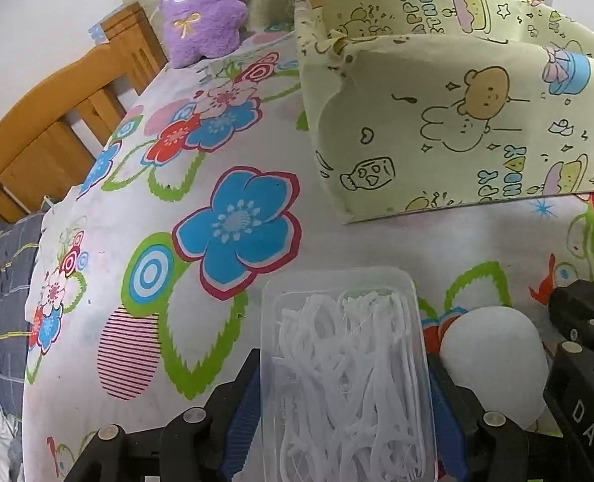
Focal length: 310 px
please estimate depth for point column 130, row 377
0.148 meters
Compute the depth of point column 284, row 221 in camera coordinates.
0.178 meters
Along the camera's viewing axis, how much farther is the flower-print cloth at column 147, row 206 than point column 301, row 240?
0.056 meters
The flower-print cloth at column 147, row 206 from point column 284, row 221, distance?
0.121 meters
